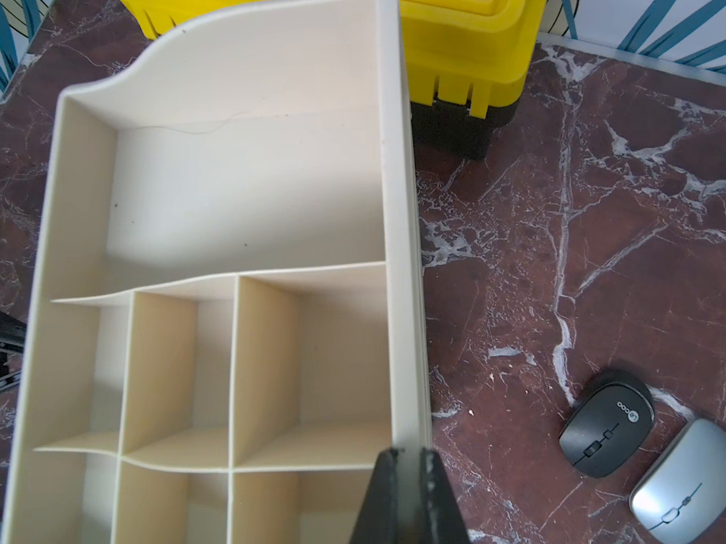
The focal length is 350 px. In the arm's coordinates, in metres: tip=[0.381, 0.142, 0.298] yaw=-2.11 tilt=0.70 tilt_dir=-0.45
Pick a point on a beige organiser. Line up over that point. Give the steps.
Beige organiser: at (263, 191)
Spot straight below the gripper: (426, 386)
Error right in the image: about -0.071 m
Error up in the image: about 0.097 m
Image right, in the arm's axes = (cos(yaw), sin(yaw)) = (cos(-2.11), sin(-2.11)) = (-0.513, -0.858)
Image up, in the arm's axes = (-sin(yaw), cos(yaw)) = (0.858, -0.513)
Move = error right * image right + error up * image up = -0.071 * (-0.513, -0.858) + 0.097 * (0.858, -0.513) = (0.120, 0.011) m
New position = tip + move = (0.381, 0.142) + (0.120, 0.011) = (0.501, 0.153) m
Distance to move = sqrt(0.120^2 + 0.011^2) = 0.121 m
Lined up already (within 0.02 m)? 0.121 >= 0.02, so no
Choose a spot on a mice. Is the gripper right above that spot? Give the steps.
Mice: at (687, 486)
Spot straight below the gripper: (426, 386)
Error right in the image: about 0.234 m
Error up in the image: about -0.076 m
Image right, in the arm's axes = (cos(yaw), sin(yaw)) = (cos(-2.11), sin(-2.11)) = (-0.513, -0.858)
Image up, in the arm's axes = (-sin(yaw), cos(yaw)) = (0.858, -0.513)
Move = error right * image right + error up * image up = 0.234 * (-0.513, -0.858) + (-0.076) * (0.858, -0.513) = (-0.185, -0.162) m
New position = tip + move = (0.381, 0.142) + (-0.185, -0.162) = (0.196, -0.020) m
Distance to move = sqrt((-0.185)^2 + (-0.162)^2) = 0.246 m
Lined up (within 0.02 m)? 0.246 >= 0.02, so no
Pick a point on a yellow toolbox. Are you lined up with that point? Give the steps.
Yellow toolbox: at (472, 5)
Spot straight below the gripper: (426, 386)
Error right in the image: about 0.036 m
Error up in the image: about 0.245 m
Image right, in the arm's axes = (cos(yaw), sin(yaw)) = (cos(-2.11), sin(-2.11)) = (-0.513, -0.858)
Image up, in the arm's axes = (-sin(yaw), cos(yaw)) = (0.858, -0.513)
Move = error right * image right + error up * image up = 0.036 * (-0.513, -0.858) + 0.245 * (0.858, -0.513) = (0.192, -0.157) m
New position = tip + move = (0.381, 0.142) + (0.192, -0.157) = (0.573, -0.015) m
Distance to move = sqrt(0.192^2 + (-0.157)^2) = 0.248 m
Lined up (within 0.02 m)? 0.248 >= 0.02, so no
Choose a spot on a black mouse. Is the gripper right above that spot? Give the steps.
Black mouse: at (607, 428)
Spot straight below the gripper: (426, 386)
Error right in the image: about 0.168 m
Error up in the image: about -0.030 m
Image right, in the arm's axes = (cos(yaw), sin(yaw)) = (cos(-2.11), sin(-2.11)) = (-0.513, -0.858)
Image up, in the arm's axes = (-sin(yaw), cos(yaw)) = (0.858, -0.513)
Move = error right * image right + error up * image up = 0.168 * (-0.513, -0.858) + (-0.030) * (0.858, -0.513) = (-0.112, -0.129) m
New position = tip + move = (0.381, 0.142) + (-0.112, -0.129) = (0.269, 0.013) m
Distance to move = sqrt((-0.112)^2 + (-0.129)^2) = 0.171 m
Lined up (within 0.02 m)? 0.171 >= 0.02, so no
